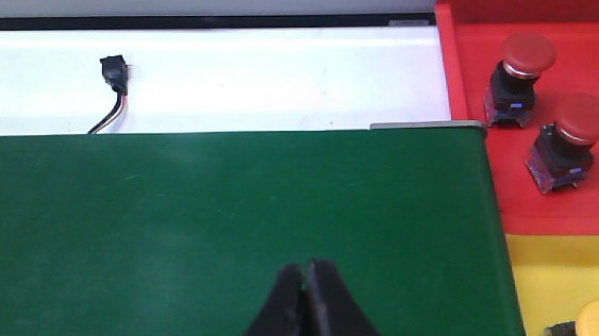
### From the wrist camera's point of view, how high or low is the red button at <528, 51> relative to the gripper's aim? Measure in centimetres.
up 1.2cm

### Distance from the end of the fingers to the yellow tray at <561, 273>, please. Measure in centimetres.
30.9cm

### Sideways adjustment for the small black connector at <114, 69>? Measure in centimetres.
left 17.8cm

### Is the red button at <528, 51> leftwards compared to the claw? (yes/no)
no

### Report the distance the small black connector at <114, 69> lies ahead of the fingertips along the gripper's heading. Measure in centimetres.
37.7cm

### 20cm forward along the gripper axis — would that still leave it short of the red button at <528, 51>? (yes/no)
yes

